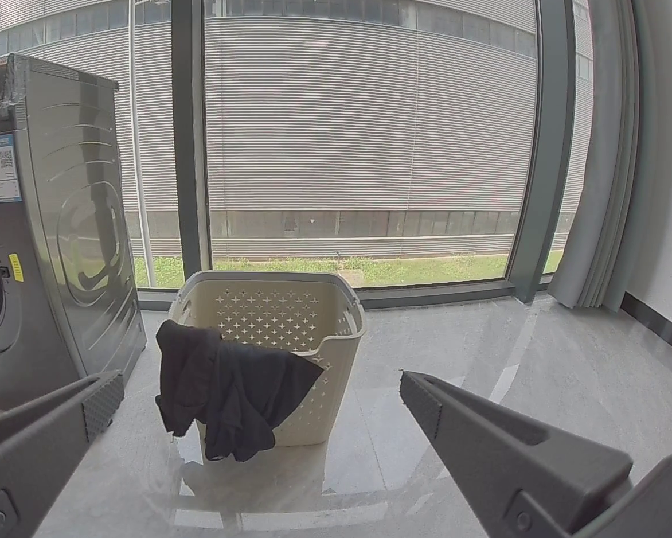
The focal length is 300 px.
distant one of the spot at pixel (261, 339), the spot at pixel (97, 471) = the spot at pixel (261, 339)
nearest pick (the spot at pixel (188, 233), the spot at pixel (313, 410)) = the spot at pixel (313, 410)
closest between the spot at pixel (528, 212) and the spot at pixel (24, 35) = the spot at pixel (24, 35)
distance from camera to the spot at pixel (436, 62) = 962 millimeters
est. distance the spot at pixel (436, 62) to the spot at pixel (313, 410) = 1186 millimeters
